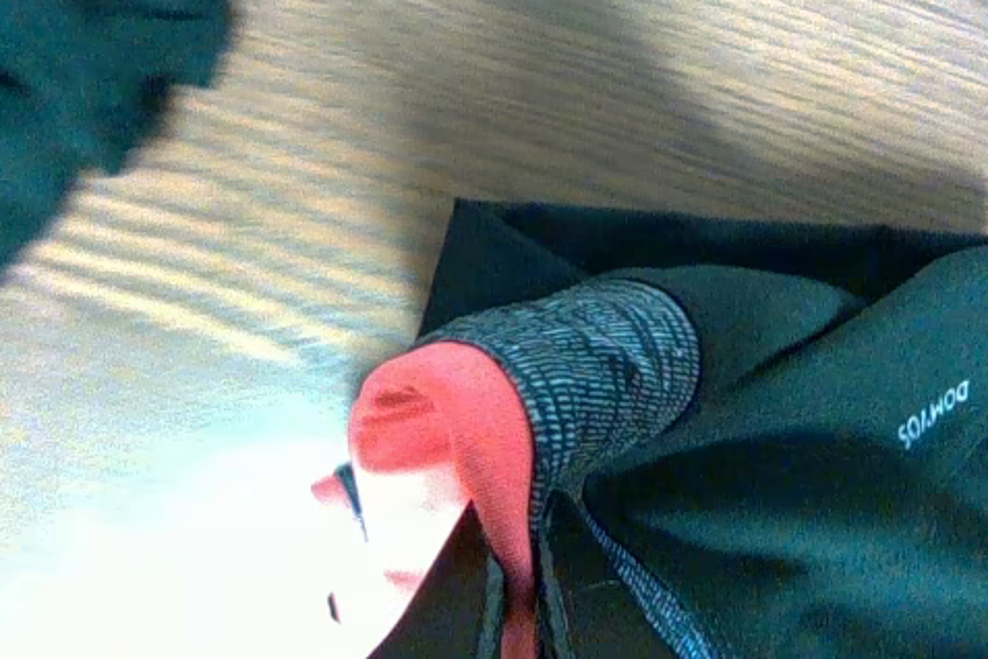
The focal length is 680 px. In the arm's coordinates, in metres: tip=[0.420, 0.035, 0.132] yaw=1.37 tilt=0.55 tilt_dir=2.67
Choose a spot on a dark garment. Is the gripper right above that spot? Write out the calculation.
Dark garment: pixel (36, 17)
Spot straight below the gripper: (453, 410)
Error right in the picture ≈ -0.118 m
Error up in the picture ≈ 0.112 m
Picture right, in the arm's axes = (cos(yaw), sin(yaw)) = (cos(1.37), sin(1.37)) = (0.199, 0.980)
Picture up, in the arm's axes = (-sin(yaw), cos(yaw)) = (-0.980, 0.199)
Move = error right × picture right + error up × picture up = -0.118 × (0.199, 0.980) + 0.112 × (-0.980, 0.199) = (-0.133, -0.093) m
Target = tip + move = (0.420, 0.035) + (-0.133, -0.093) = (0.287, -0.058) m
Length of the move = √((-0.133)² + (-0.093)²) = 0.162 m
Lined up (within 0.02 m)? 0.162 ≥ 0.02, so no
